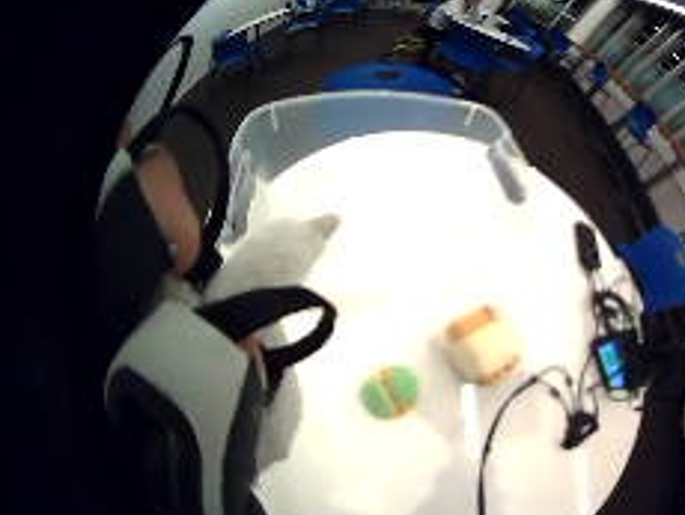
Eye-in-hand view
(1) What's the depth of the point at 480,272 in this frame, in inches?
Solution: 16 in or so.
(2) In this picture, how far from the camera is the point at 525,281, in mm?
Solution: I'd estimate 387 mm.
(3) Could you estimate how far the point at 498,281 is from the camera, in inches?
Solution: Around 15 in.
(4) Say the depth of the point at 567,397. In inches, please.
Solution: The depth is 11 in.
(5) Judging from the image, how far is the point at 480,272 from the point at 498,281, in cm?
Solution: It's about 4 cm.
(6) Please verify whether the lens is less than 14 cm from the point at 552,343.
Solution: no
